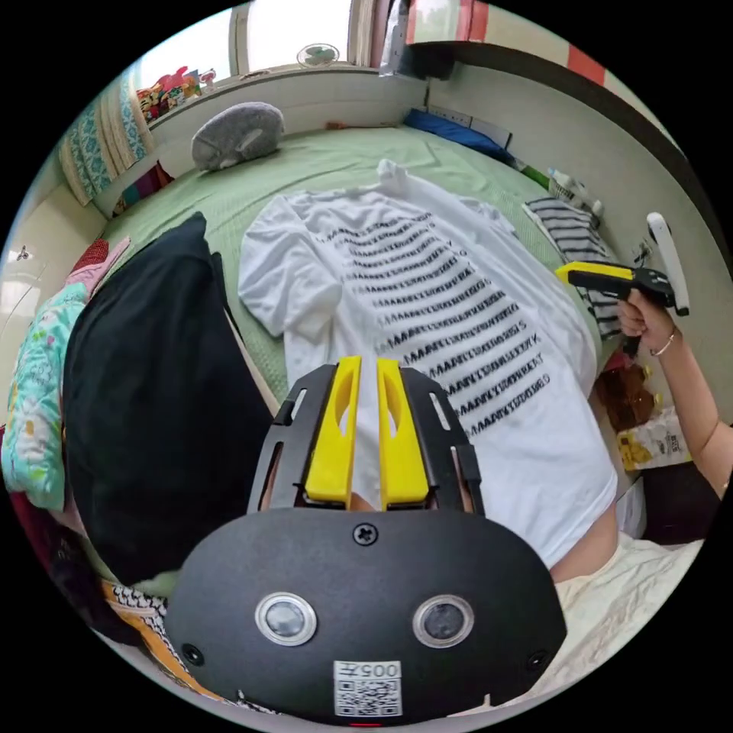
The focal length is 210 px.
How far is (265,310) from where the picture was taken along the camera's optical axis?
0.932ft

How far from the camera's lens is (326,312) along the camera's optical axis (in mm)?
292

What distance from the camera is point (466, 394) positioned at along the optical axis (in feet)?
0.872

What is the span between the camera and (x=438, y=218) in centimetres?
37.9

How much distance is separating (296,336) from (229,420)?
146 mm

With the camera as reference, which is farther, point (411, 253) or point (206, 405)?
point (411, 253)

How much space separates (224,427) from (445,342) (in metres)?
0.289

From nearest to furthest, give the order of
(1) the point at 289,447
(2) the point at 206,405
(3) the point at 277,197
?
(1) the point at 289,447 → (2) the point at 206,405 → (3) the point at 277,197

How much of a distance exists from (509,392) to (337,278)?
31.9 cm

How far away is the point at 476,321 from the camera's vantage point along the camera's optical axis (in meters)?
0.308

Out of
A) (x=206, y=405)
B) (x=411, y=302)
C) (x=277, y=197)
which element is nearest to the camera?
(x=206, y=405)

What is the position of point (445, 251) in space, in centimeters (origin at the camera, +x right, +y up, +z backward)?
(14.2, 22.3, -34.9)

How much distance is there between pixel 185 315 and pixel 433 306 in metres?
0.328

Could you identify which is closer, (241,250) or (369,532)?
(369,532)

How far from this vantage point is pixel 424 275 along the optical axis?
331mm

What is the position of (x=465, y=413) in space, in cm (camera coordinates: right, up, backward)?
(12.4, -5.4, -25.8)

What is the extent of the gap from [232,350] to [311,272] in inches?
6.80

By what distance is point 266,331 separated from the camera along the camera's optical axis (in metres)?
0.293

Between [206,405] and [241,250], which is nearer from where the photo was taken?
[206,405]

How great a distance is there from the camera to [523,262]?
1.181ft

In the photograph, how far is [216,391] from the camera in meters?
0.180

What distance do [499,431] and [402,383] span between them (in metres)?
0.234

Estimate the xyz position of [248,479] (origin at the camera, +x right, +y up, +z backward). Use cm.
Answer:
(-11.9, -10.6, -17.7)
